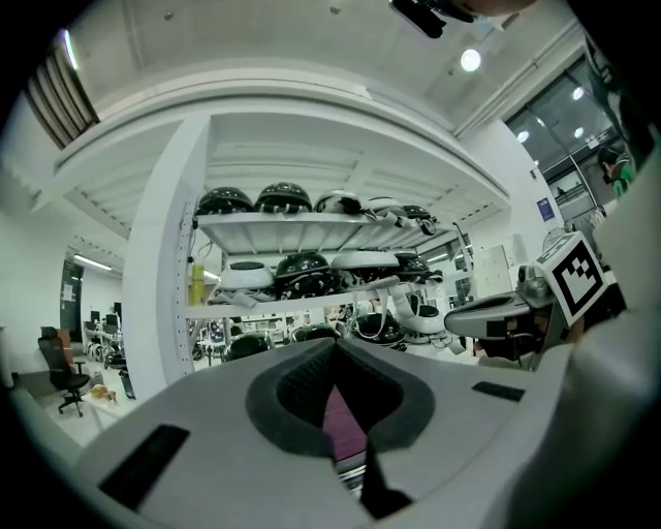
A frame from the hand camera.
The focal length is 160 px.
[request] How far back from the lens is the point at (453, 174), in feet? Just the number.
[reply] 5.0
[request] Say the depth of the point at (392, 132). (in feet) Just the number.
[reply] 3.6
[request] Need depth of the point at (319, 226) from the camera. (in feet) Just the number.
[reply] 2.9
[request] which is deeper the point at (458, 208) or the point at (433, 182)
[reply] point at (458, 208)
